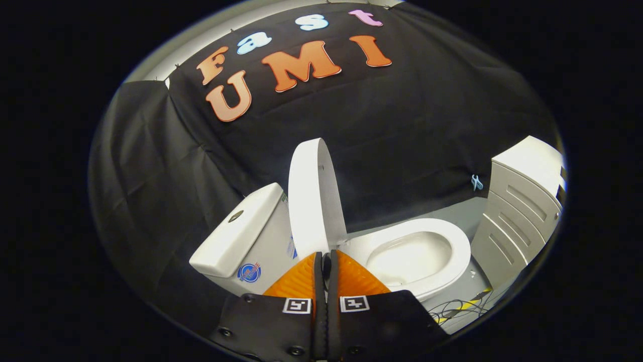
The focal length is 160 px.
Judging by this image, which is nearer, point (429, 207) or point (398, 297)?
point (398, 297)

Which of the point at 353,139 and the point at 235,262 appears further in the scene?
the point at 353,139

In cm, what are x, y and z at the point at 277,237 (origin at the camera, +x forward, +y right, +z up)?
(37.5, -11.9, -14.0)

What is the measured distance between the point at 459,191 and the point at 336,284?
1.43 m

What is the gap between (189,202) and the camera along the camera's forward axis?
71.8cm

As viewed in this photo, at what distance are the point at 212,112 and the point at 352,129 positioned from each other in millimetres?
938

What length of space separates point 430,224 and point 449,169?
0.77 metres

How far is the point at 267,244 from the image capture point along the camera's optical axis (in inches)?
12.80

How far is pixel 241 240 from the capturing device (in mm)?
265

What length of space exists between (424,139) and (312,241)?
1.04 metres

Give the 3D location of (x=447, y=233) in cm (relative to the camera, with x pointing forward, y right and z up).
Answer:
(40.8, 39.3, -17.0)

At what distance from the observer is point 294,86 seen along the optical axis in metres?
0.74

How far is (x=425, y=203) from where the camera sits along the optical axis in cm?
111.5

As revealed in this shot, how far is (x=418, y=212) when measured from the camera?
44.69 inches

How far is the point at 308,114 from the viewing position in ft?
2.71

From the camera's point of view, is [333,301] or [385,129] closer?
[333,301]

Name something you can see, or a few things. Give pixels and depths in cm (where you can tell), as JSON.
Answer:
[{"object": "bowl", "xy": [412, 256]}, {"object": "tank", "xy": [241, 231], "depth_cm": 27.7}, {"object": "toilet lid", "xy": [311, 196], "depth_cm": 15.1}]

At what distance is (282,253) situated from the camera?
0.36m
